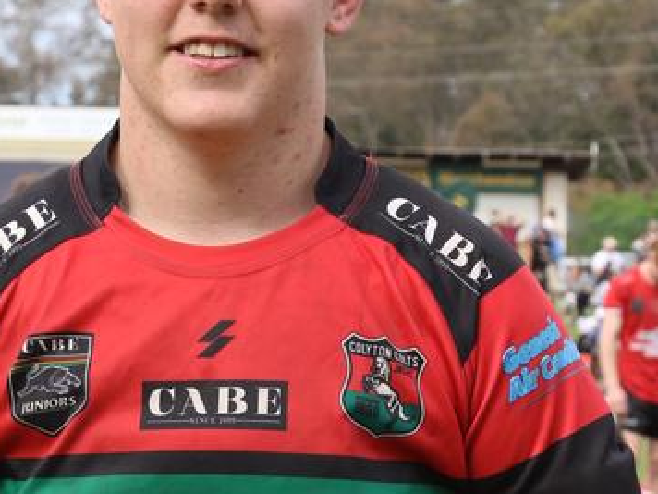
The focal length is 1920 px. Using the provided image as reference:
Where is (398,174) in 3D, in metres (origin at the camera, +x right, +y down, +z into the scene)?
(0.10, -0.10, 2.72)

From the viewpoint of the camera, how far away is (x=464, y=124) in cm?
7119

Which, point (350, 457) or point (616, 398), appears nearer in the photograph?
point (350, 457)

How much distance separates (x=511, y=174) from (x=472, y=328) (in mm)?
44871

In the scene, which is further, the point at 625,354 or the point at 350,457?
the point at 625,354

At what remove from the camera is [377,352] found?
2.45 m

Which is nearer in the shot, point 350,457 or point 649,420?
point 350,457

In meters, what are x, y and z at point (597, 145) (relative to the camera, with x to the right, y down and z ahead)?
(9.65, -3.66, 69.45)

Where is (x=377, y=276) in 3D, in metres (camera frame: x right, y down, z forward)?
(0.06, 0.04, 2.51)

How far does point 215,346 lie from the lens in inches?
96.3

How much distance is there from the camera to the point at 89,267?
252cm

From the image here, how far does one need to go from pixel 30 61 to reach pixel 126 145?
6399 centimetres

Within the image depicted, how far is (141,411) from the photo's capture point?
7.98 ft

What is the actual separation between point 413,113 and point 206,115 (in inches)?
2720

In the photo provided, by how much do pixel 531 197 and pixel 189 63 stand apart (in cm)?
4502

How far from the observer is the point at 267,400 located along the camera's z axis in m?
2.43

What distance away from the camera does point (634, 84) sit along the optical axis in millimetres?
69804

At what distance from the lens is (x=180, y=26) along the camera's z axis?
7.96ft

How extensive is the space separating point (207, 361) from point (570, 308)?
113 ft

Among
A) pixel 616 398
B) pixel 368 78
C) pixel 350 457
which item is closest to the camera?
pixel 350 457

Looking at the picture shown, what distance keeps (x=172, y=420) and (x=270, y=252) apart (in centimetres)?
26

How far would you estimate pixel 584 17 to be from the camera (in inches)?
2750

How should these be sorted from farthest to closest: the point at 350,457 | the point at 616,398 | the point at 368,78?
the point at 368,78
the point at 616,398
the point at 350,457
